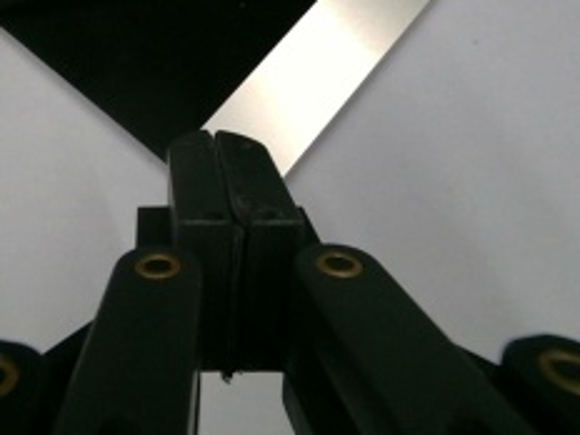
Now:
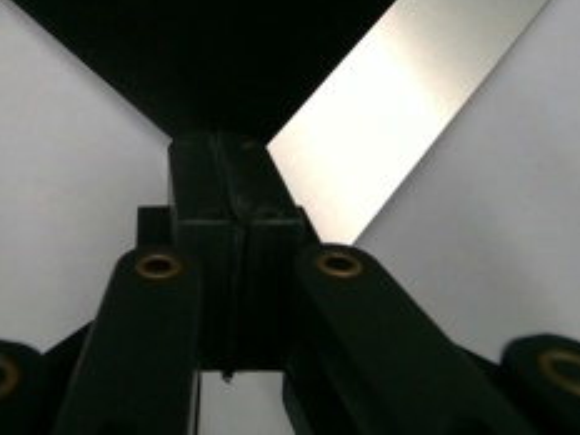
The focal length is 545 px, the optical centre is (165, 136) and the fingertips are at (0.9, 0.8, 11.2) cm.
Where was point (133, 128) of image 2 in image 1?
[101, 128]
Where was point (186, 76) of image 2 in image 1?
[140, 85]
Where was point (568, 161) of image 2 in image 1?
[432, 140]
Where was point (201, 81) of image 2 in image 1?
[151, 89]
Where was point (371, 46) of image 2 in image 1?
[279, 54]
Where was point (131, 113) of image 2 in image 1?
[98, 115]
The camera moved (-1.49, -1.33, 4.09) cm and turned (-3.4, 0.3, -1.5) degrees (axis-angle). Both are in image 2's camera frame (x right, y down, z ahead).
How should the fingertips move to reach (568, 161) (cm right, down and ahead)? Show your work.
Same point in image 1: (432, 140)
Lens distortion: small
Without the rotation = (432, 140) rotated by (3.4, -0.3, 1.5) degrees = (429, 115)
Disparity in x = 429 - 568 = -139 px
Pixels from centre = 429 - 165 = 264 px
Depth = (focal length * move right - pixels from centre * move ahead) / disparity = (545 * (-1.49) - 264 * 4.09) / (-139) = (-812.05 - 1079.76) / (-139) = -1891.81 / (-139) = 13.6 cm
Right of the camera = (x - centre x) * depth / focal length = (568 - 165) * 13.6 / 545 = 10.1 cm
Down from the camera = (y - centre y) * depth / focal length = (161 - 136) * 13.6 / 545 = 0.6 cm
Offset = (right, down, depth) - fingertips = (10.1, 0.6, 13.6) - (0.9, 0.8, 11.2) = (9.2, -0.2, 2.4) cm
Between the fingers? no
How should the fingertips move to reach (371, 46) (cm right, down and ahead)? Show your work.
Same point in image 1: (279, 54)
Lens distortion: small
Without the rotation = (279, 54) rotated by (3.4, -0.3, 1.5) degrees = (280, 24)
Disparity in x = 280 - 371 = -91 px
Pixels from centre = 280 - 165 = 115 px
Depth = (focal length * move right - pixels from centre * move ahead) / disparity = (545 * (-1.49) - 115 * 4.09) / (-91) = (-812.05 - 470.35) / (-91) = -1282.4 / (-91) = 14.1 cm
Right of the camera = (x - centre x) * depth / focal length = (371 - 165) * 14.1 / 545 = 5.3 cm
Down from the camera = (y - centre y) * depth / focal length = (46 - 136) * 14.1 / 545 = -2.3 cm
Offset = (right, down, depth) - fingertips = (5.3, -2.3, 14.1) - (0.9, 0.8, 11.2) = (4.4, -3.1, 2.9) cm
Between the fingers? no
